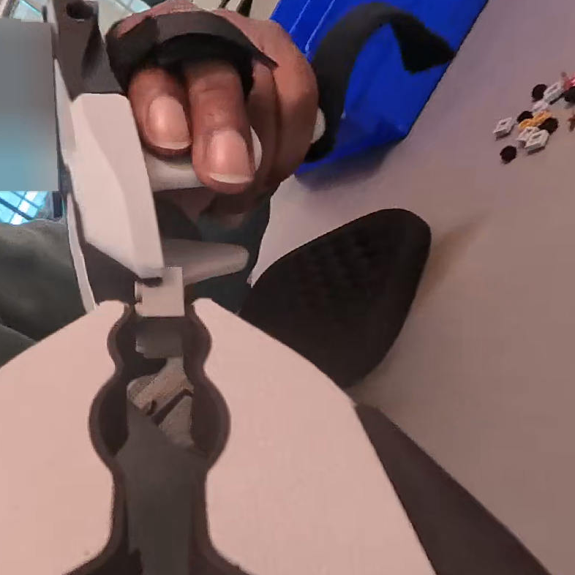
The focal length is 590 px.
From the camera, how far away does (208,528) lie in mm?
71

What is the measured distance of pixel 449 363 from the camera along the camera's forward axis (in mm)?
291

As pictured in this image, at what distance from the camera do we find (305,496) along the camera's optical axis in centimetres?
7.9

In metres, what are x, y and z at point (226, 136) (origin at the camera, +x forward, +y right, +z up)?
(0.162, -0.019, 0.039)

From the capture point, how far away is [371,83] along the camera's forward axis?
1.467ft

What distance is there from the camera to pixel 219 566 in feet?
0.22

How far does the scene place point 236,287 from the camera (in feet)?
1.58

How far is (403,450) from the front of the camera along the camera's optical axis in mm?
90

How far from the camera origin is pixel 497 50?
0.44m

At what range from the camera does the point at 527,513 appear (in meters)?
0.22
